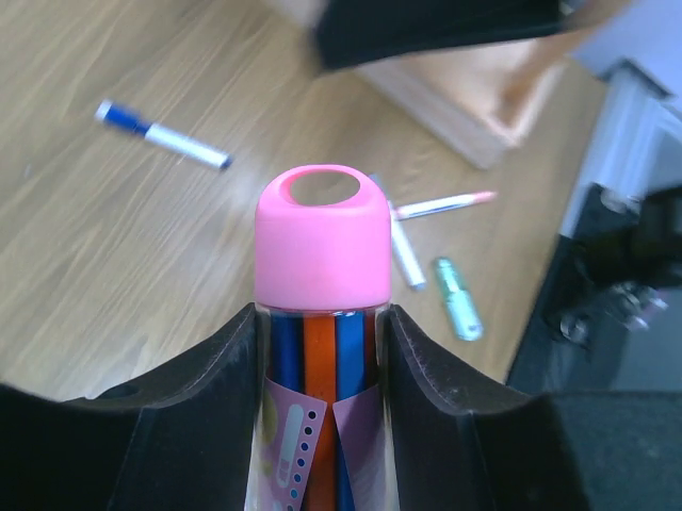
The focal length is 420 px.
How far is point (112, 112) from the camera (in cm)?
34.2
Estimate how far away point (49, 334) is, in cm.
30.8
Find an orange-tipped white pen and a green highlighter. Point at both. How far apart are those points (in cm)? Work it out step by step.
Orange-tipped white pen: at (458, 201), depth ≈ 44.3 cm
Green highlighter: at (467, 325), depth ≈ 40.7 cm
Offset across the image ≈ 12.6 cm
Depth offset = 44.3 − 40.7 = 3.6 cm
Total distance = √(offset across the image² + depth offset²) = √(12.6² + 3.6²) = 13.1 cm
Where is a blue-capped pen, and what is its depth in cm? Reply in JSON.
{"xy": [112, 114], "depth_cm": 34.2}
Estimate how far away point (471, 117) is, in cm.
41.6
